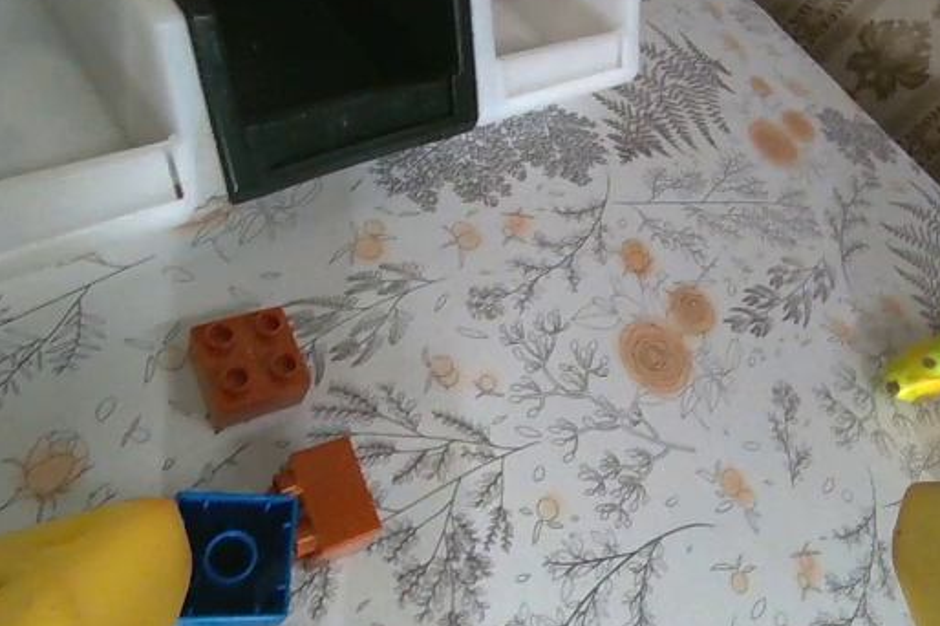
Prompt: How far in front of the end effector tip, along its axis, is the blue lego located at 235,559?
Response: Only counting the approach direction, the blue lego located at 235,559 is forward of the fingertip plane by 2.6 in.

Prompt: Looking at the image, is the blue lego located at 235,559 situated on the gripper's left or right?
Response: Compared with the jaws, the blue lego located at 235,559 is off to the left.

